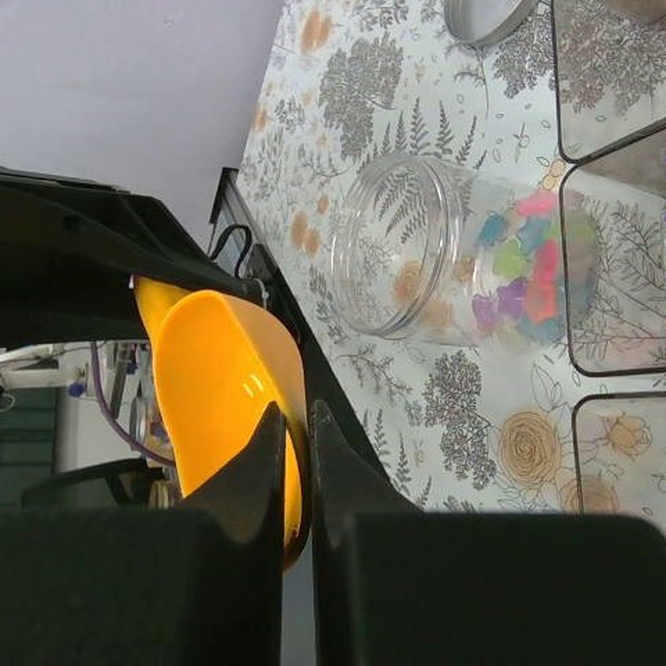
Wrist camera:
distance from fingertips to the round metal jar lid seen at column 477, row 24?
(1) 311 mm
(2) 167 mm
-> 1
